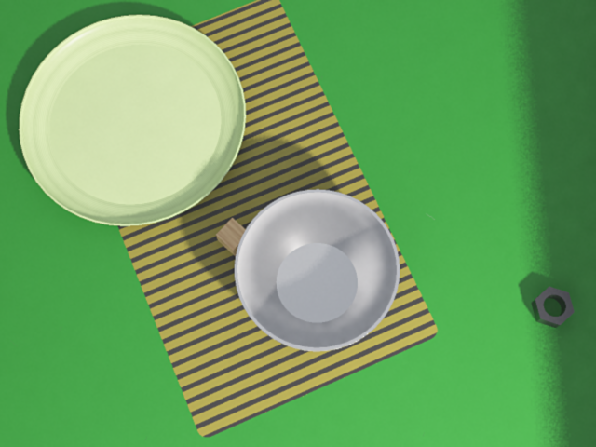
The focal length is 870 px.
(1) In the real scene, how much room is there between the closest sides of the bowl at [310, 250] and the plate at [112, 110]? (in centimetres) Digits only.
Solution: 8.1
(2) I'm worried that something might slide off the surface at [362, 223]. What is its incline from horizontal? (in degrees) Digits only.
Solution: 67
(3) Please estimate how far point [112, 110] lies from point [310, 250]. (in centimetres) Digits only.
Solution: 29.7
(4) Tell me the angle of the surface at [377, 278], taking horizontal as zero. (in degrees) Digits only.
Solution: 54
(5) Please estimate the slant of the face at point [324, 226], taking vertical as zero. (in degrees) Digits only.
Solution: 40
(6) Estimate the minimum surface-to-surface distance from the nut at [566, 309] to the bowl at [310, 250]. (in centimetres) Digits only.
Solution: 16.3
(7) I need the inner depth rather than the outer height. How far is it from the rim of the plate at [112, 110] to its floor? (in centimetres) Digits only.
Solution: 1.7
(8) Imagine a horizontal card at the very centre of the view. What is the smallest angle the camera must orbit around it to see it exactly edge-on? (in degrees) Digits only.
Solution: 74
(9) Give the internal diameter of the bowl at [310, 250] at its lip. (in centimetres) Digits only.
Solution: 16.9
